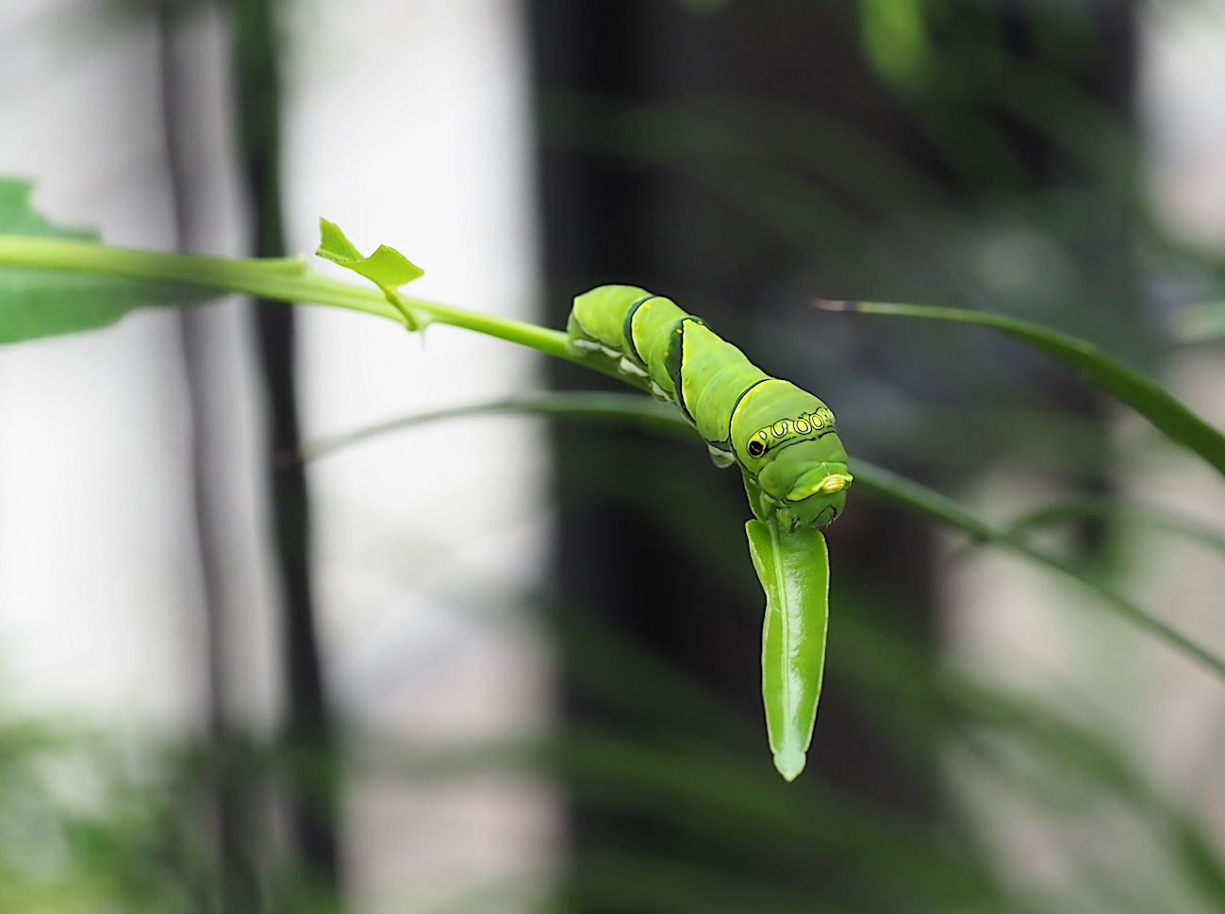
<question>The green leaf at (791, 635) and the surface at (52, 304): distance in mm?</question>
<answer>107 mm.</answer>
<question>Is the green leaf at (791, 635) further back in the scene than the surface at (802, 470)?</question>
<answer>No.</answer>
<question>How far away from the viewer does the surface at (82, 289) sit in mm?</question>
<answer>219 mm.</answer>
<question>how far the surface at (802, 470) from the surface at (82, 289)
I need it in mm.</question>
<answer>99 mm.</answer>
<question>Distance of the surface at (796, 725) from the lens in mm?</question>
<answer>181 mm.</answer>
